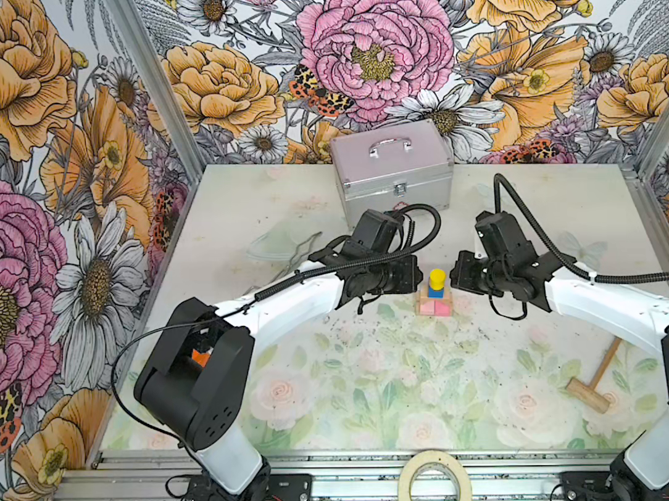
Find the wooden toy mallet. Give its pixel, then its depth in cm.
(587, 394), 84.0 cm
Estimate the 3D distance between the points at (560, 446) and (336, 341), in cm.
44.8
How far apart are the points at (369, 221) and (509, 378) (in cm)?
43.2
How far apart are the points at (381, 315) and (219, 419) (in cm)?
51.3
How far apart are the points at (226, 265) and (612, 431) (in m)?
0.830
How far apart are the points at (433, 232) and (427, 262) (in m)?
0.381
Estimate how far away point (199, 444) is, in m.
0.458
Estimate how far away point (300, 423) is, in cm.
83.0
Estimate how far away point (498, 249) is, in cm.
72.1
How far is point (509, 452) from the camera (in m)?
0.815
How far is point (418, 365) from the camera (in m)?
0.900
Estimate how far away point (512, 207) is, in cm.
116.6
